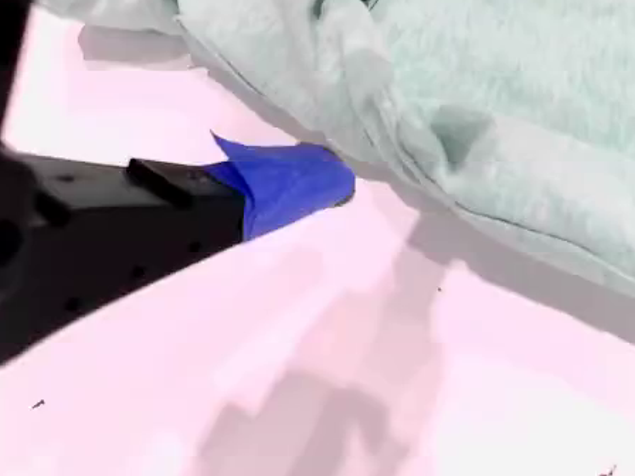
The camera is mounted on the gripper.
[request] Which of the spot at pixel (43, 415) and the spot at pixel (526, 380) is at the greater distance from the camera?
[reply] The spot at pixel (43, 415).
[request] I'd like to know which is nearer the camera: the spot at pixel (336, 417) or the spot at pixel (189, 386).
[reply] The spot at pixel (336, 417).
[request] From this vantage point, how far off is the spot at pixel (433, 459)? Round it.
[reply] Roughly 13 centimeters.
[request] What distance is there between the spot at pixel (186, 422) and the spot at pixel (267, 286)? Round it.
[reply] Roughly 4 centimeters.
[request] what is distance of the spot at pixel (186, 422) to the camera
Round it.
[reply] Roughly 17 centimeters.
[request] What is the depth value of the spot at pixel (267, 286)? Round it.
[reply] Roughly 17 centimeters.
